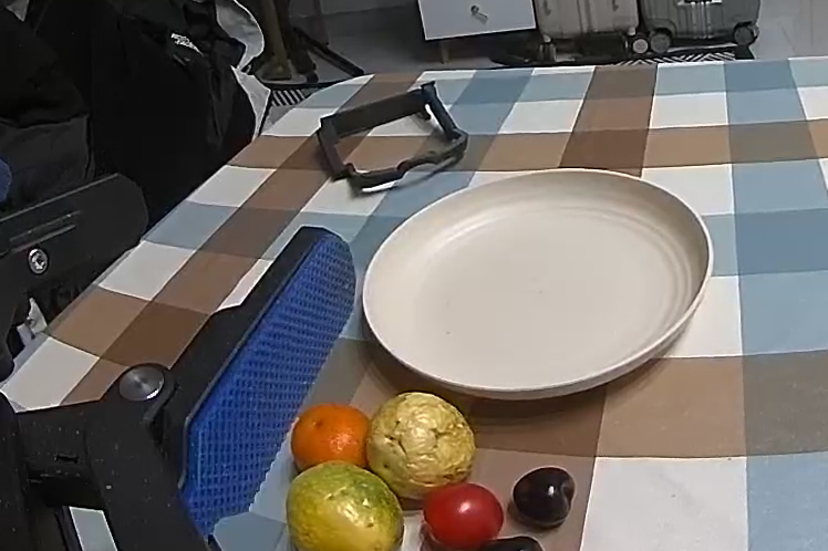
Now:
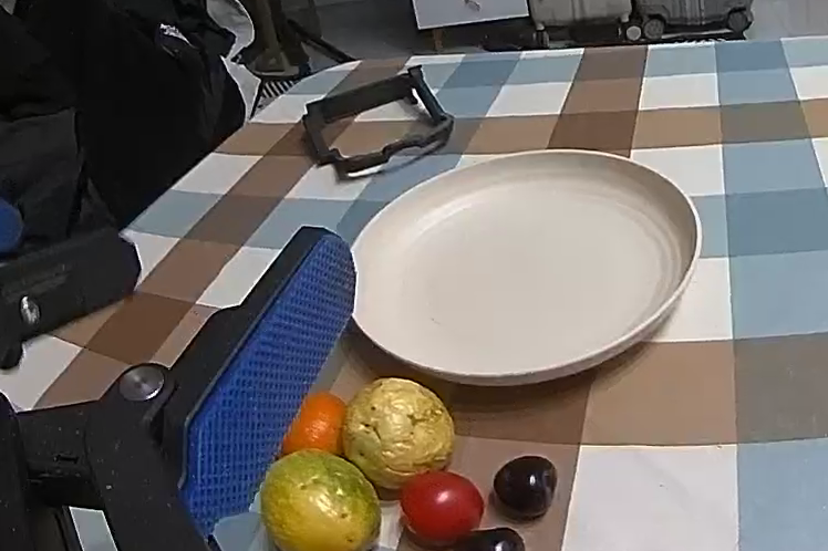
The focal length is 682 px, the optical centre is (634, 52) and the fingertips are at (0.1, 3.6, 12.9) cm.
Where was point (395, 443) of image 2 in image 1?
[419, 456]
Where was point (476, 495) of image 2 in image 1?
[496, 505]
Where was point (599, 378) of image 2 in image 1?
[613, 394]
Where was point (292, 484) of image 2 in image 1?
[320, 495]
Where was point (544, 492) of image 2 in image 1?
[561, 503]
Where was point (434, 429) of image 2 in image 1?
[456, 442]
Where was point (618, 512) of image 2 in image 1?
[631, 522]
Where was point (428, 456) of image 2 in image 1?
[451, 468]
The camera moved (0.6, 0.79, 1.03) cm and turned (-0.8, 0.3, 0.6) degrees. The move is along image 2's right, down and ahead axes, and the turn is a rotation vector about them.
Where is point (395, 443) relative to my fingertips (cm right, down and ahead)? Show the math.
In image 1: (419, 456)
Lens distortion: too large to triangulate
Depth by eye ≈ 21.5 cm
Right of the camera ≈ -9.1 cm
Down from the camera ≈ 14.8 cm
Offset = (right, down, depth) − fingertips = (-9.1, 14.8, 21.5) − (0.1, 3.6, 12.9) = (-9.2, 11.2, 8.6) cm
Between the fingers? no
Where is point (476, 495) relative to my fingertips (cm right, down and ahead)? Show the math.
In image 1: (496, 505)
Lens distortion: too large to triangulate
Depth by eye ≈ 21.3 cm
Right of the camera ≈ -6.0 cm
Down from the camera ≈ 16.7 cm
Offset = (right, down, depth) − fingertips = (-6.0, 16.7, 21.3) − (0.1, 3.6, 12.9) = (-6.1, 13.1, 8.4) cm
Between the fingers? no
